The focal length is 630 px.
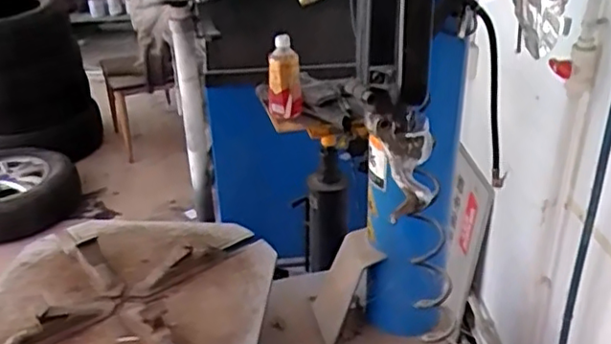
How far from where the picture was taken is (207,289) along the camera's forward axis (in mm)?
1134

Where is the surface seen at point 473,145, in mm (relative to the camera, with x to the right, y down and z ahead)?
(432, -69, 1623)

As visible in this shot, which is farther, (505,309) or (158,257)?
(505,309)

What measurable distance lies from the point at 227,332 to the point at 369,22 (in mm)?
652

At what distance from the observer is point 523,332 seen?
1.419 m

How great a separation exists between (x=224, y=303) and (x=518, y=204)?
0.779 metres

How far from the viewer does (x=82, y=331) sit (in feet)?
3.437

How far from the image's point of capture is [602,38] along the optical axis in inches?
41.12

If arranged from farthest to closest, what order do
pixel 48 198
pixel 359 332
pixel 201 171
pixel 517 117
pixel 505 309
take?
pixel 48 198
pixel 201 171
pixel 505 309
pixel 517 117
pixel 359 332

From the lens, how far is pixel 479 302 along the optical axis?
169.1cm

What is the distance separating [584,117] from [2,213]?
178.6cm

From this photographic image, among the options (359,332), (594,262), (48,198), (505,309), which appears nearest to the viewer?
(594,262)

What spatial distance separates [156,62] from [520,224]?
1.321m

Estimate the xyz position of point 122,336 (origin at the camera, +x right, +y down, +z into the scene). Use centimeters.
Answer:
(-30.2, 27.1, 104.1)

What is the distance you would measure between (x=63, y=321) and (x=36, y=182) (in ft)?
4.670

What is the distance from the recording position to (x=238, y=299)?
111.7 centimetres

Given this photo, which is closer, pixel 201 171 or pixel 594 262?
pixel 594 262

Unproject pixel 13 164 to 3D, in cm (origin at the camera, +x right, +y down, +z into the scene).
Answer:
(-105.3, -2.8, 228.6)

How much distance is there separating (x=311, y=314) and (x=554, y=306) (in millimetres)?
497

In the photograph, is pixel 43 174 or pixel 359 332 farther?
pixel 43 174

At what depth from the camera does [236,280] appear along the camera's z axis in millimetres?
1164

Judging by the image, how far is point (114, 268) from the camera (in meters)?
1.178

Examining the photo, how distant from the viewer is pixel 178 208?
2.428 metres
